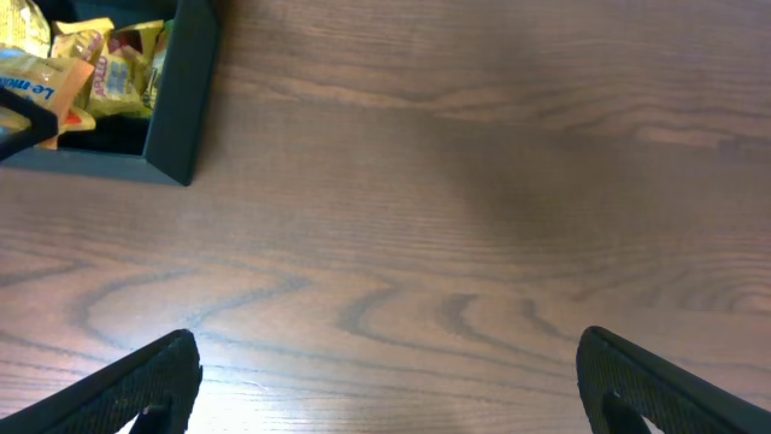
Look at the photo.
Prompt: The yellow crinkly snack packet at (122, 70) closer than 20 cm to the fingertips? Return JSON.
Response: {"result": false}

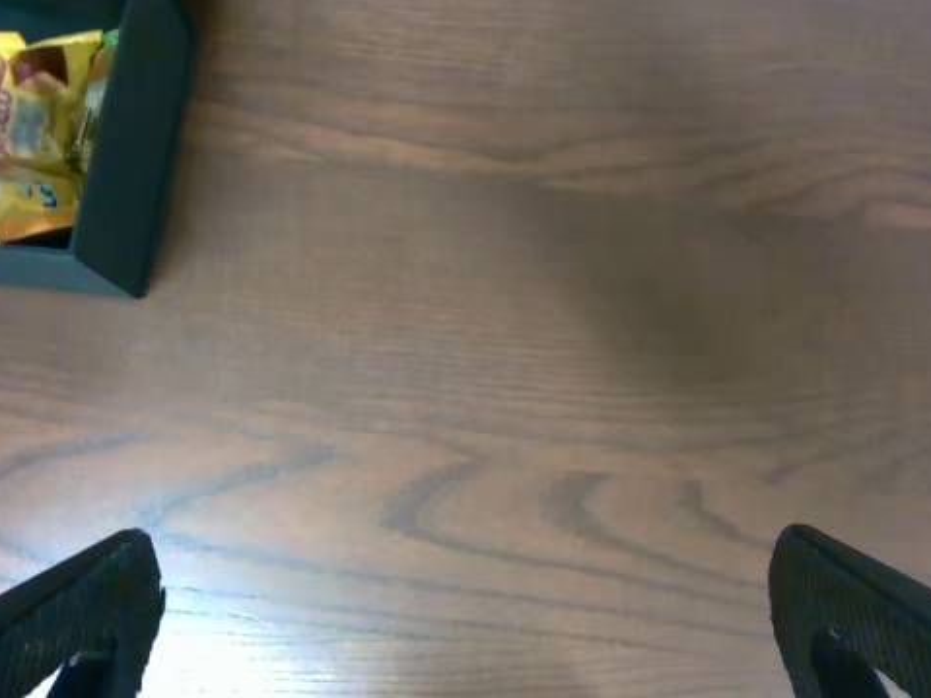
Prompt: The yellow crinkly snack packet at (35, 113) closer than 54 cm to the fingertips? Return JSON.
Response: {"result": true}

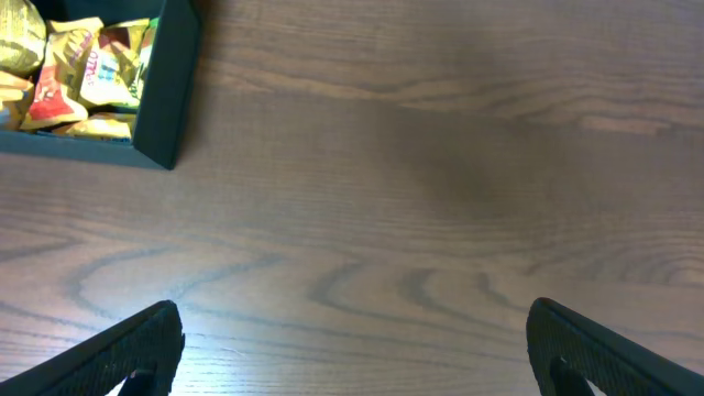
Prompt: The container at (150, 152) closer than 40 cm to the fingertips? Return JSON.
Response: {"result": true}

